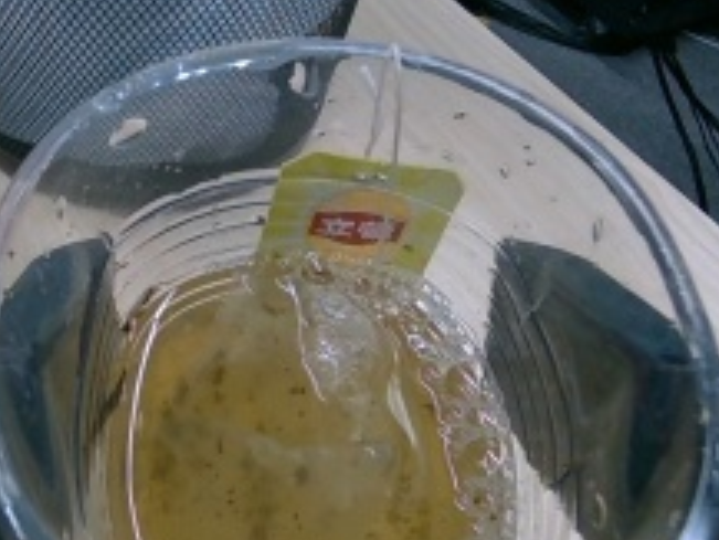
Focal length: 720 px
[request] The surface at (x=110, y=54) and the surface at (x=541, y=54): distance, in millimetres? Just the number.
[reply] 1599
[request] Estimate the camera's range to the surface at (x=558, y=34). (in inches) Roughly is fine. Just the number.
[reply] 70
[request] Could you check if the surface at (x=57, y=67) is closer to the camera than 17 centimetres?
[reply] No.
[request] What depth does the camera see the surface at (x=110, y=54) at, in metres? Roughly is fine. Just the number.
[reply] 0.26
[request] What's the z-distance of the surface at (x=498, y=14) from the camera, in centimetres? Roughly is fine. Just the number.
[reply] 177
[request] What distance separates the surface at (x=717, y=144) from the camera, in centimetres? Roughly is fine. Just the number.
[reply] 164
